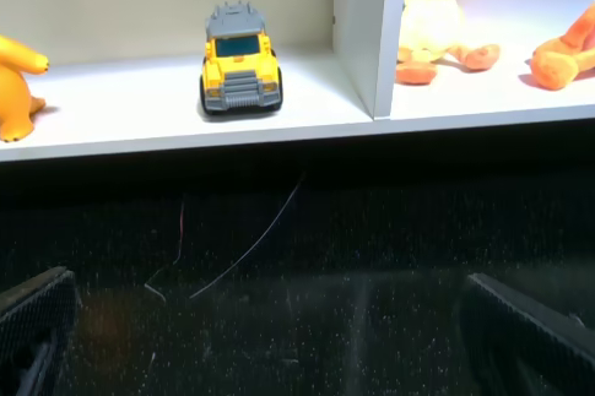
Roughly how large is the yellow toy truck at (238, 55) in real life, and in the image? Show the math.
Actual size ~ 7.4 cm
Opposite edges: (236, 4), (242, 109)
Size in the image = sqrt((242 - 236)**2 + (109 - 4)**2) = 105 px
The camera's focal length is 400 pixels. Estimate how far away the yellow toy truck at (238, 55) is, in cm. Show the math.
Distance from the camera = focal length * actual size / size in the image = 400 * 7.4 / 105 = 28.2 cm
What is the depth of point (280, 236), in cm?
33.7
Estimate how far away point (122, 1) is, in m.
0.43
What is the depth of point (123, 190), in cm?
41.5
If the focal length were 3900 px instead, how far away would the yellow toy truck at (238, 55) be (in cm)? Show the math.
Distance from the camera = focal length * actual size / size in the image = 3900 * 7.4 / 105 = 274.9 cm
